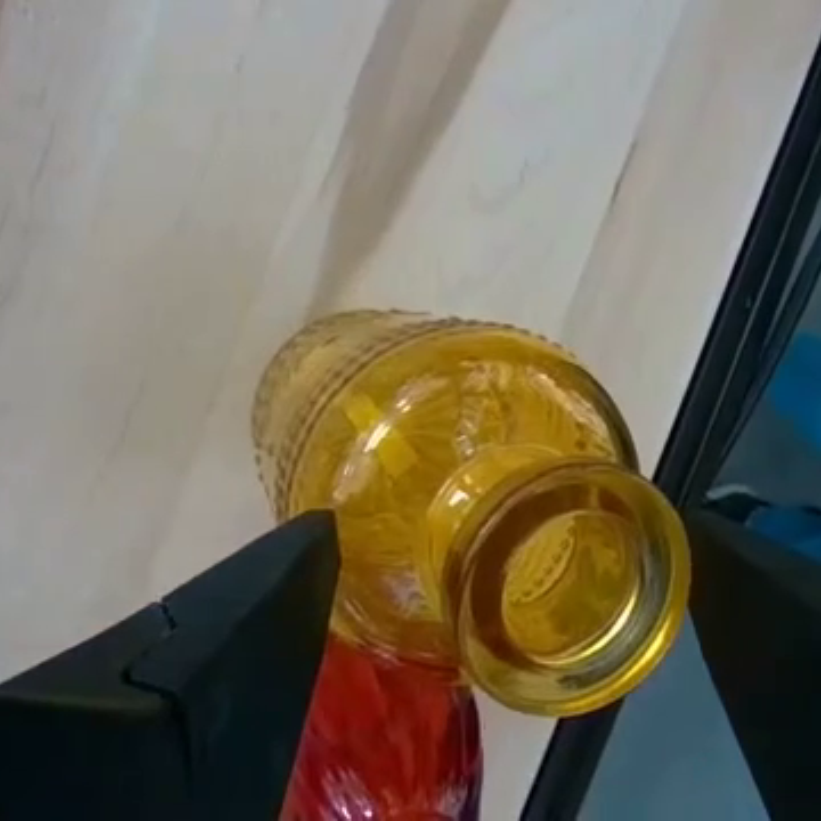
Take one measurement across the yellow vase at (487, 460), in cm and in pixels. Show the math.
True size: about 5.8 cm
Opposite edges: (406, 658), (538, 338)
Size in the image = sqrt((538 - 406)^2 + (658 - 338)^2) = 346 px
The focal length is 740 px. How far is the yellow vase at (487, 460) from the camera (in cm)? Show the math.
Depth = focal length * true size / size in the image = 740 * 5.8 / 346 = 12.4 cm
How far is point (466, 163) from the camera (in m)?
0.213
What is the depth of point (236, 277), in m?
0.197
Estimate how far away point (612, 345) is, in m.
0.237
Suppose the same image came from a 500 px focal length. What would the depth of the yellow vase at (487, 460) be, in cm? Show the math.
Depth = focal length * true size / size in the image = 500 * 5.8 / 346 = 8.4 cm
